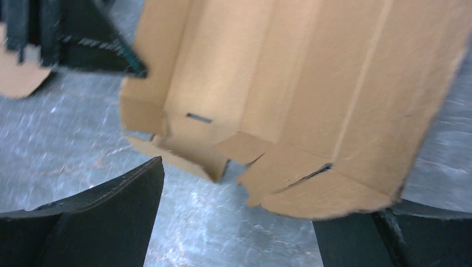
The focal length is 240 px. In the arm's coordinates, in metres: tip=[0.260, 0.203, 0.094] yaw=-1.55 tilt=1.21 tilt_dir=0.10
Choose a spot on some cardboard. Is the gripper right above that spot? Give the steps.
Cardboard: at (295, 86)
Where the gripper would land: (250, 178)
Error right in the image: about 0.044 m
Error up in the image: about 0.066 m
Image right, in the arm's axes = (cos(yaw), sin(yaw)) = (cos(-1.55), sin(-1.55)) = (0.021, -1.000)
Image up, in the arm's axes = (-sin(yaw), cos(yaw)) = (1.000, 0.021)
Move = error right * image right + error up * image up = 0.044 * (0.021, -1.000) + 0.066 * (1.000, 0.021) = (0.067, -0.043) m
New position = tip + move = (0.260, 0.203) + (0.067, -0.043) = (0.327, 0.160) m
Distance to move = sqrt(0.067^2 + (-0.043)^2) = 0.080 m
Lined up (within 0.02 m)? 0.080 >= 0.02, so no
